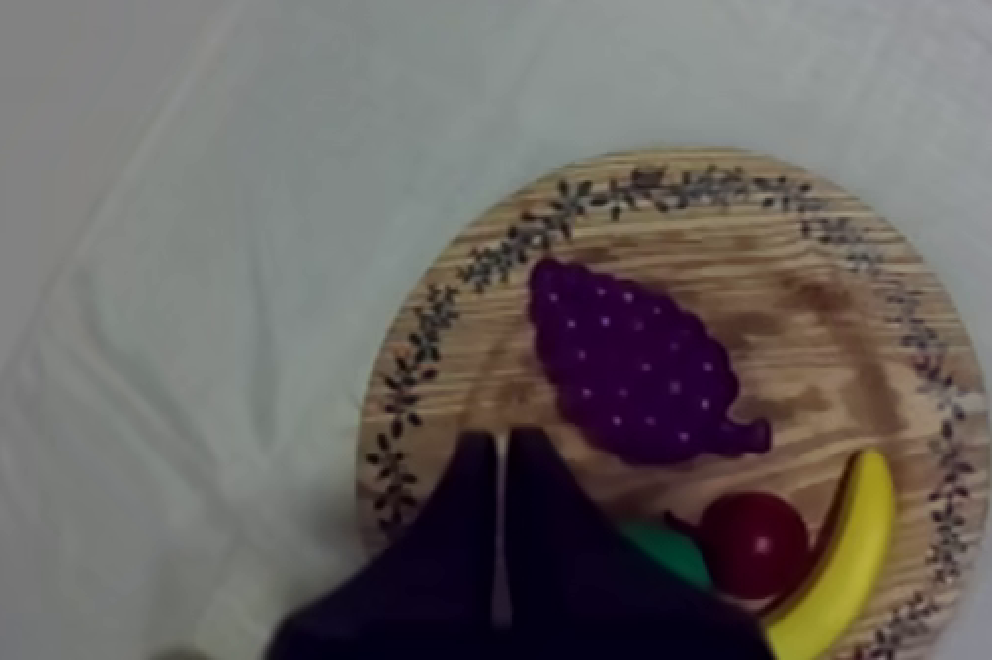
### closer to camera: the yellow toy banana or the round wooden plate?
the yellow toy banana

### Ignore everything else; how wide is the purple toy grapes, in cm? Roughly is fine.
7 cm

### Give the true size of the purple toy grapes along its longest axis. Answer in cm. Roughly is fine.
12 cm

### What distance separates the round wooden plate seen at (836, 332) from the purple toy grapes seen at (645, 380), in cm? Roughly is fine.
11 cm

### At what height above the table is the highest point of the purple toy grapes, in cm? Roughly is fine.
5 cm

